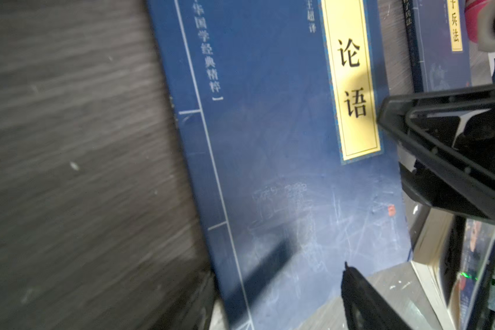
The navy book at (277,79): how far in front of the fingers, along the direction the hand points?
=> That'd be 4.9 cm.
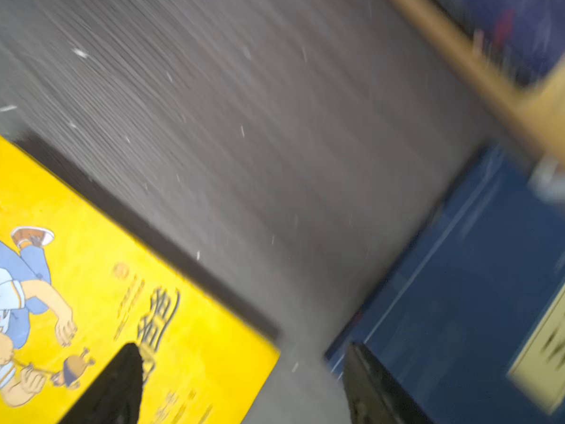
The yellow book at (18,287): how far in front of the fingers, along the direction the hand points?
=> That'd be 7.6 cm.
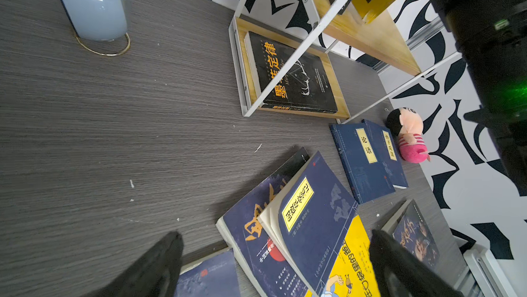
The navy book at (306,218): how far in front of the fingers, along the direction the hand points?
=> That'd be 16.0 cm.
